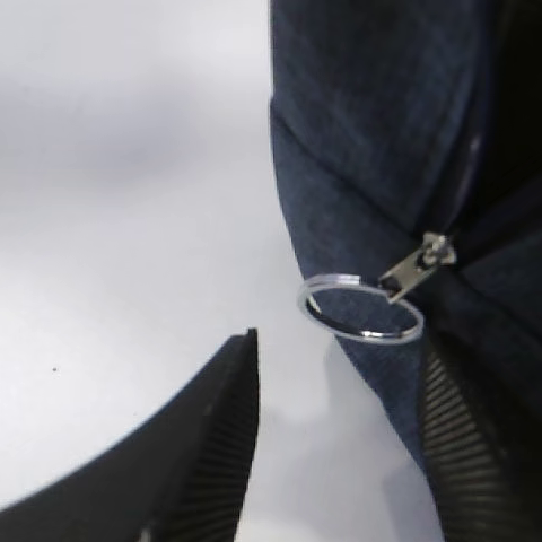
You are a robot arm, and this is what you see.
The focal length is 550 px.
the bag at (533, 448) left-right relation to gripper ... Right.
